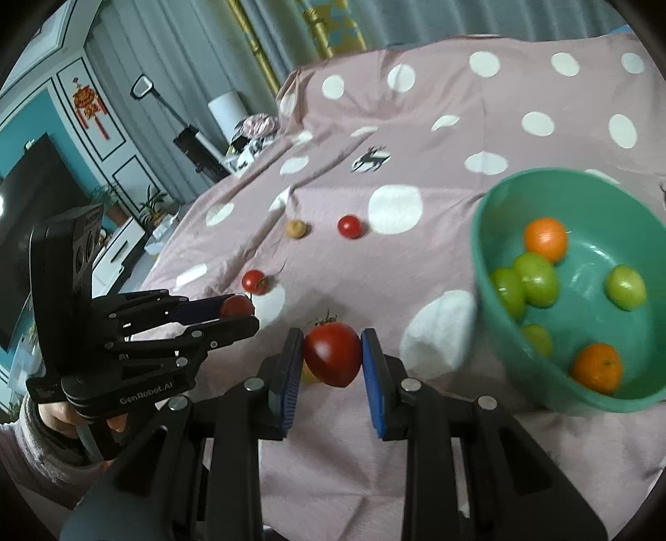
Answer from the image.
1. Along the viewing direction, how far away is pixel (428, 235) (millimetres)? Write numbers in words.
Two hundred fifty-eight millimetres
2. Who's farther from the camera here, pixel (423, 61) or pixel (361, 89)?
Pixel (361, 89)
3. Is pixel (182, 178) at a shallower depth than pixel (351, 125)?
No
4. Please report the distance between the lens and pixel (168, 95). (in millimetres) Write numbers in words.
One thousand one hundred thirty-nine millimetres
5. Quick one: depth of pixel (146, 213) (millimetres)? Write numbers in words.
One thousand eight hundred eighty millimetres
